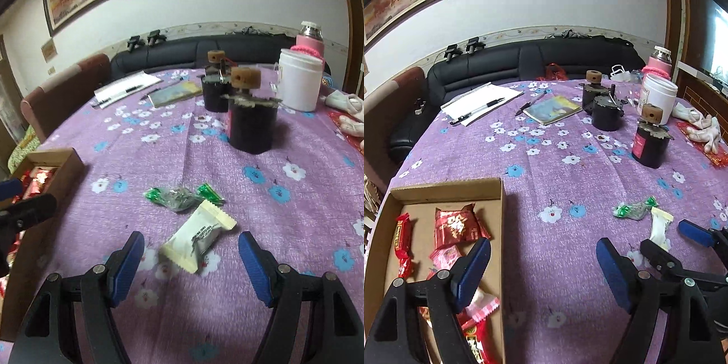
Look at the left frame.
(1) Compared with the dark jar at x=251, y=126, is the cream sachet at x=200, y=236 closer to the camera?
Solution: yes
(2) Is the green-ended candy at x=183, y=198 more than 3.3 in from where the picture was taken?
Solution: yes
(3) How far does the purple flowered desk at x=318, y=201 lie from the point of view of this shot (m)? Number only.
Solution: 0.128
